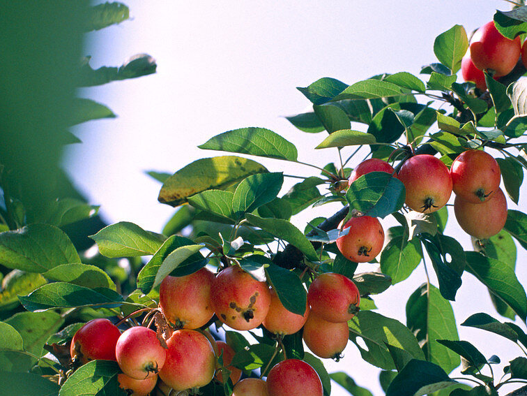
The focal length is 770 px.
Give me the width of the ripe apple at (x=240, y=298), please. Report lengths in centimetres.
4.3
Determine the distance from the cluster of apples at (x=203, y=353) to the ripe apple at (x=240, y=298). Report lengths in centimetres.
5.8
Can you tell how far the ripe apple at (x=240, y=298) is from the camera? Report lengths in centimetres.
49.3
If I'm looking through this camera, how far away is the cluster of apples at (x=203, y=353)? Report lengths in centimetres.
52.4
